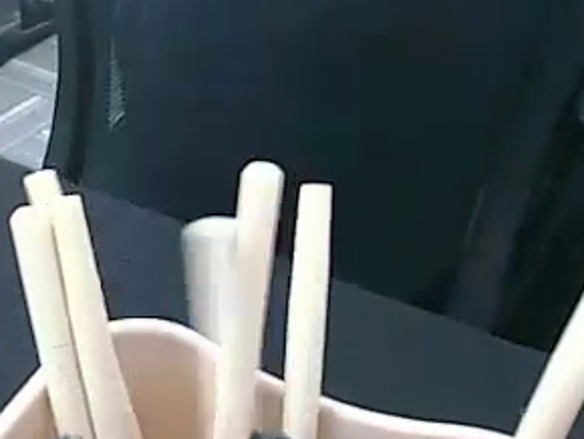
distance camera to the dark chair located at (367, 55): 23.4 in
sensor-to-spot at (383, 361) distance: 13.8 in
the spot at (85, 13) depth estimate: 25.6 in
measured distance the dark chair located at (367, 55) to the spot at (371, 164): 3.0 in
the spot at (13, 365) → the spot at (3, 224) length: 3.4 in
depth at the spot at (13, 365): 12.9 in
